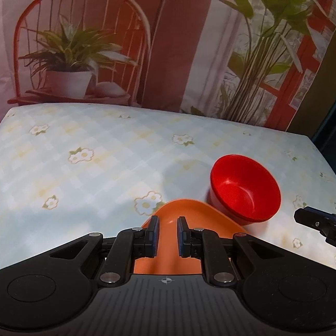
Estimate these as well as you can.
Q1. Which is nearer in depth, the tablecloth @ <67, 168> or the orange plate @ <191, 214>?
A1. The orange plate

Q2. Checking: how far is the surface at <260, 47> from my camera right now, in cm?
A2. 37.4 centimetres

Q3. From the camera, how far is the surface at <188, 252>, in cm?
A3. 9.7 centimetres

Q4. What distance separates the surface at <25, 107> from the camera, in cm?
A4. 37.1 centimetres

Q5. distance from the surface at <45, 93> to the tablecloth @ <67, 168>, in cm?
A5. 33.7 centimetres

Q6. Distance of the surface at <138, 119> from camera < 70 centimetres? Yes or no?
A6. Yes

